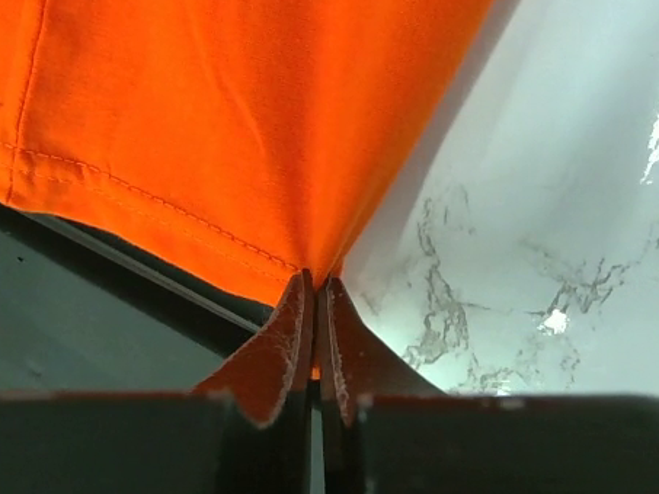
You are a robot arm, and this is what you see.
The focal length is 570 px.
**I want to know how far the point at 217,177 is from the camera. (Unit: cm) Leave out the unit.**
15.5

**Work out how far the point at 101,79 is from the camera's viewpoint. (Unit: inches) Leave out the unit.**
6.4

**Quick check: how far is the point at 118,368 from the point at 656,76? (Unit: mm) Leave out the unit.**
199

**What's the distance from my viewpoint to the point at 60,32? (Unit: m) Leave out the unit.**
0.160

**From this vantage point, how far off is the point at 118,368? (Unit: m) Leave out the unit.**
0.219

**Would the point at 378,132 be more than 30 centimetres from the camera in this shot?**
no

